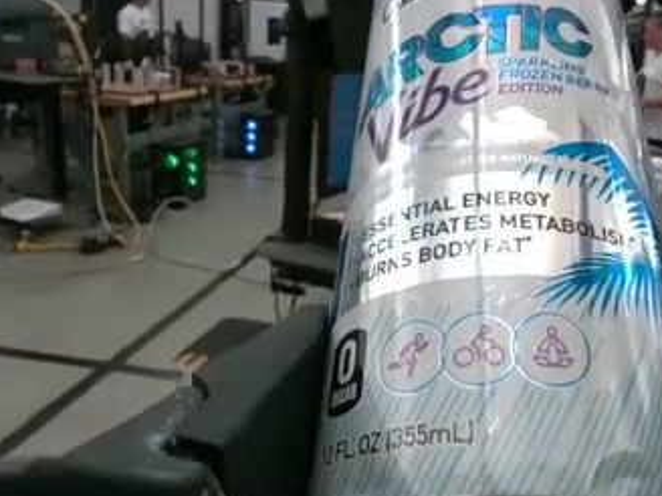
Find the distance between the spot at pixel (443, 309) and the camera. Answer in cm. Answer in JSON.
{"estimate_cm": 8.2}
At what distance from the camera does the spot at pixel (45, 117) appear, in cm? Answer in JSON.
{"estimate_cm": 419.9}
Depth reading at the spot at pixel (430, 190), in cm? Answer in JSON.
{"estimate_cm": 9.3}
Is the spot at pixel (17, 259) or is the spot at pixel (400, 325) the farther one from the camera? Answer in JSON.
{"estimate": "spot at pixel (17, 259)"}
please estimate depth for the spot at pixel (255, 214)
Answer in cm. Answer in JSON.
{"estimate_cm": 496.8}
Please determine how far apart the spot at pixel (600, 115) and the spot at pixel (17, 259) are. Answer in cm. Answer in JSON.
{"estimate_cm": 421.0}
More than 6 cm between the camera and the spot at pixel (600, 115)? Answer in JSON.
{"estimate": true}
